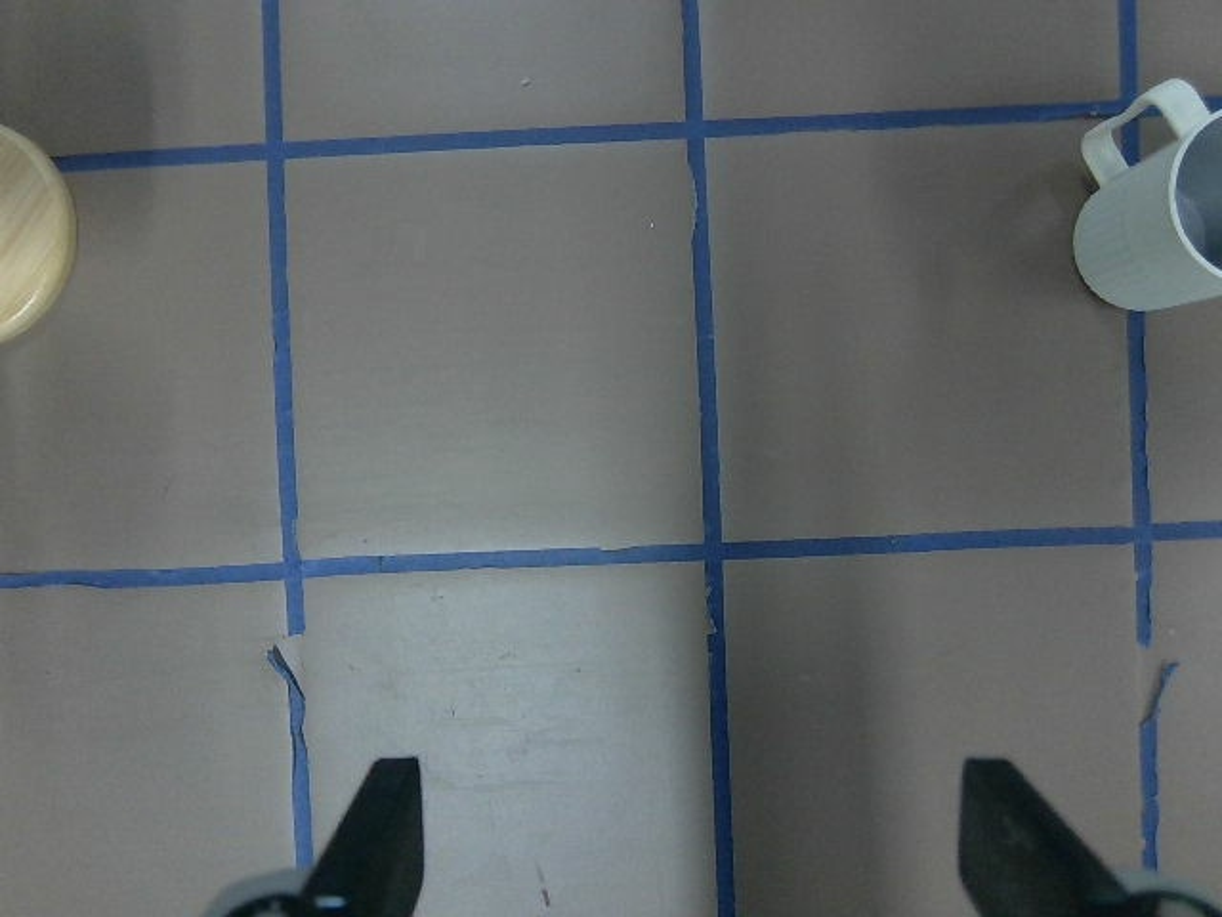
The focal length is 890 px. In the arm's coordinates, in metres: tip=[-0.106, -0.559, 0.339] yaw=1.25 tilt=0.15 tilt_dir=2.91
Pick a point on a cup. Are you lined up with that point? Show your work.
Cup: at (1148, 234)
Where the gripper would land: (652, 587)
Gap right in the image ≈ 0.239 m
Gap up in the image ≈ 0.170 m
Image right, in the arm's axes = (cos(yaw), sin(yaw)) = (cos(1.25), sin(1.25)) = (0.315, 0.949)
Image up, in the arm's axes = (-sin(yaw), cos(yaw)) = (-0.949, 0.315)
Move = gap right × image right + gap up × image up = 0.239 × (0.315, 0.949) + 0.170 × (-0.949, 0.315) = (-0.086, 0.280) m
Target = tip + move = (-0.106, -0.559) + (-0.086, 0.280) = (-0.192, -0.279) m
Distance to move = √((-0.086)² + 0.280²) = 0.293 m
Lined up (within 0.02 m)? 0.293 ≥ 0.02, so no
